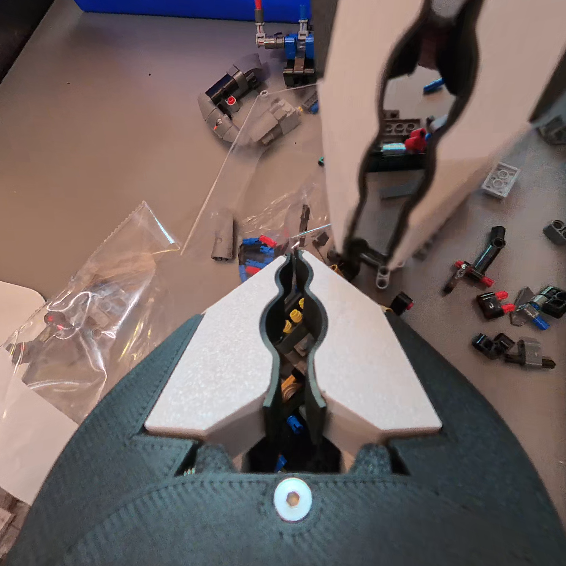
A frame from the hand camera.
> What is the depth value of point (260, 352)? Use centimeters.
8.1 cm
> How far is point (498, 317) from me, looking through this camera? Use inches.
6.9 in
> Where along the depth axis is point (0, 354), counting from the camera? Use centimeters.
17.3 cm
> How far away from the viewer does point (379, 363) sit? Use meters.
0.076 m
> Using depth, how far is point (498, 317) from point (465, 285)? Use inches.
1.0 in
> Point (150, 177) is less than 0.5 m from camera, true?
yes
